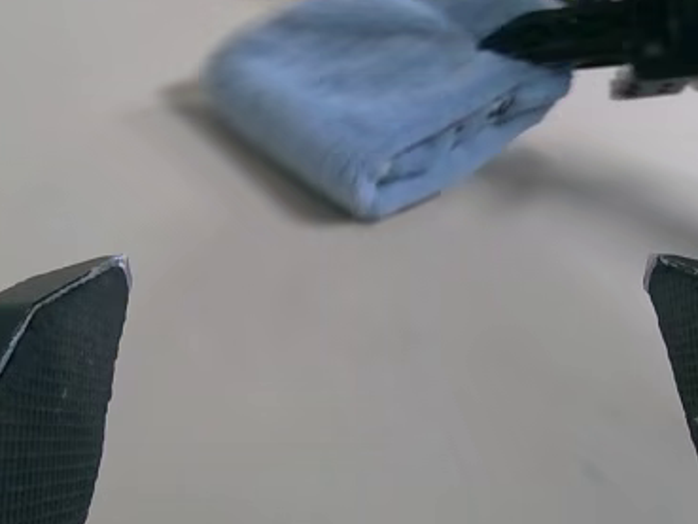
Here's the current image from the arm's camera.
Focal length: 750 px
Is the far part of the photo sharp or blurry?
Blurry
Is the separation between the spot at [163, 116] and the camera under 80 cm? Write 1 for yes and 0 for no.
1
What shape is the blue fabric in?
It is folded into a roughly rectangular bundle.
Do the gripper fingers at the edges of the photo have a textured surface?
Yes, their inner faces have a grid-like texture.
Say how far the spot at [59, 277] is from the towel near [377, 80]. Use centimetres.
26.3 cm.
